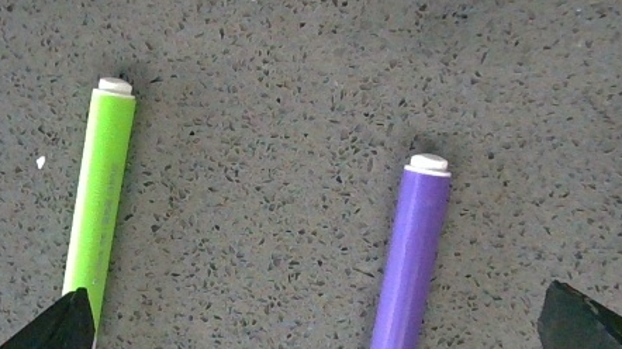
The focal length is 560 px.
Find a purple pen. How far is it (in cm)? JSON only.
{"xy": [401, 330], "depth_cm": 19.0}
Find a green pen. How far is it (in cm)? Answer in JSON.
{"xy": [99, 210], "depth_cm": 19.7}
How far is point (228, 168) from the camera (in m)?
0.20
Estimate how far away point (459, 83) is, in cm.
18.6
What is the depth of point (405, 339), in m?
0.19
